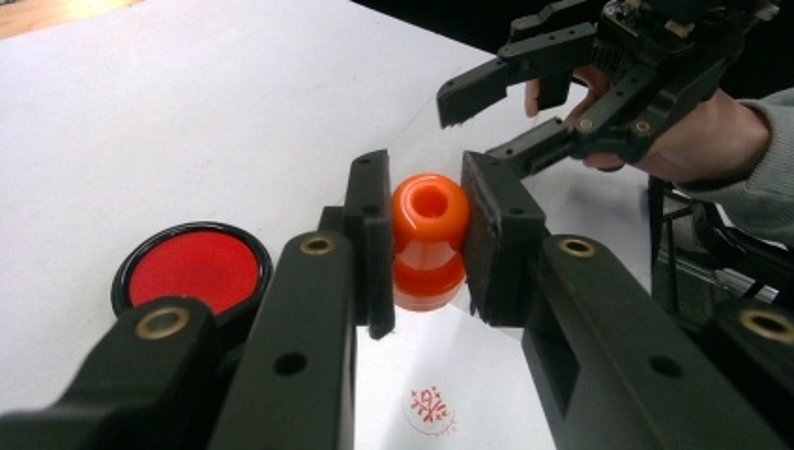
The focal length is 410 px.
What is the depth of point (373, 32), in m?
0.44
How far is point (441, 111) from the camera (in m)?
0.21
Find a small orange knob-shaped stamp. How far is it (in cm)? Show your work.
Position in the image: (427, 199)
Endpoints: (430, 175), (430, 308)
Size in the image = 308 - 175 = 133 px
Real size ≈ 3.5 cm
Distance = focal length · real size / size in the image = 410 · 3.5 / 133 = 10.8 cm
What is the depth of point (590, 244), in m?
0.08
